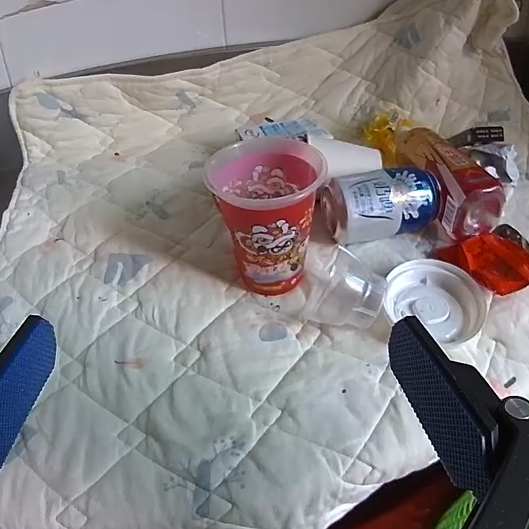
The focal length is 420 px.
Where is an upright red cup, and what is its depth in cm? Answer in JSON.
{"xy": [267, 220], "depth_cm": 28.9}
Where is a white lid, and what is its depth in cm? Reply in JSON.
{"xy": [431, 300], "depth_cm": 31.9}
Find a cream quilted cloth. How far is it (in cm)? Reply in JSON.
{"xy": [152, 374], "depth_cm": 29.4}
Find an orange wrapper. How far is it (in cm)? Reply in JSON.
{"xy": [495, 263], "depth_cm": 31.8}
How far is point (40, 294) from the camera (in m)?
0.363
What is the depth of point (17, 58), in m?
0.522
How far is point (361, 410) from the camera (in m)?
0.256
